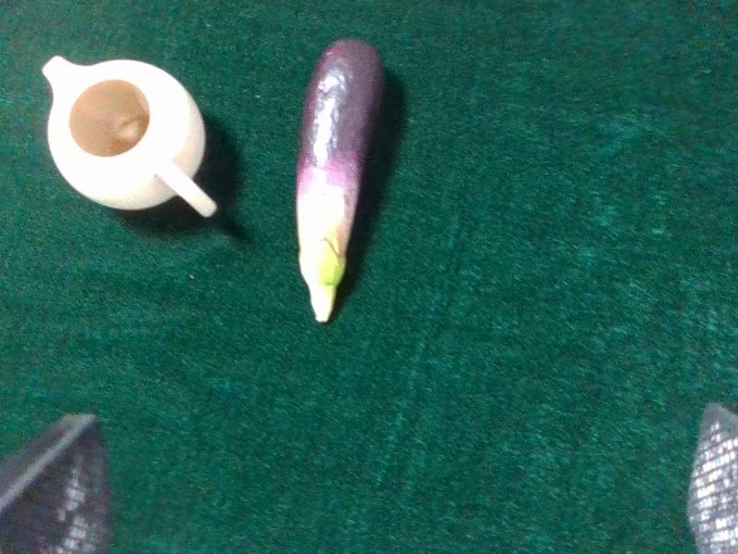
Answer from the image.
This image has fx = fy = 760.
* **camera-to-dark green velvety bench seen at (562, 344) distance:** 0.45 meters
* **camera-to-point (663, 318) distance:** 0.45 meters
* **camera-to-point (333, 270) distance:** 0.45 meters
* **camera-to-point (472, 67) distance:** 0.50 meters
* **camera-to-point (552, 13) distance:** 0.50 meters
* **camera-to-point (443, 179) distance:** 0.48 meters
